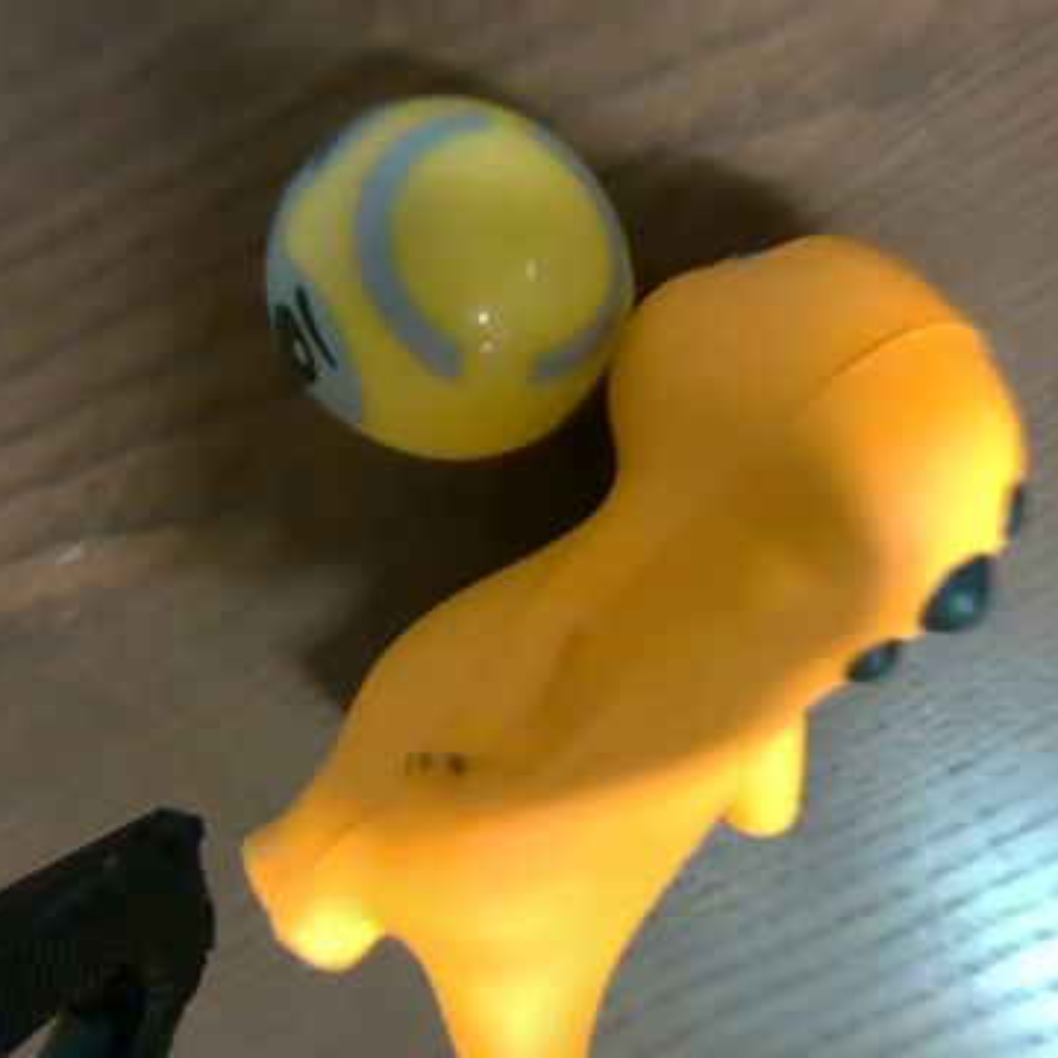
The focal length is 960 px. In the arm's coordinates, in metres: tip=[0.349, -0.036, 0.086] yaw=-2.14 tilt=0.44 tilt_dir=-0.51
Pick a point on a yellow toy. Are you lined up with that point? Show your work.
Yellow toy: at (574, 724)
Spot straight below the gripper: (651, 773)
Error right in the image ≈ -0.011 m
Error up in the image ≈ 0.006 m
Image right, in the arm's axes = (cos(yaw), sin(yaw)) = (cos(-2.14), sin(-2.14)) = (-0.539, -0.842)
Image up, in the arm's axes = (-sin(yaw), cos(yaw)) = (0.842, -0.539)
Move = error right × image right + error up × image up = -0.011 × (-0.539, -0.842) + 0.006 × (0.842, -0.539) = (0.011, 0.006) m
New position = tip + move = (0.349, -0.036) + (0.011, 0.006) = (0.360, -0.030) m
Length of the move = √(0.011² + 0.006²) = 0.013 m
Lined up (within 0.02 m)? 0.013 < 0.02, so yes
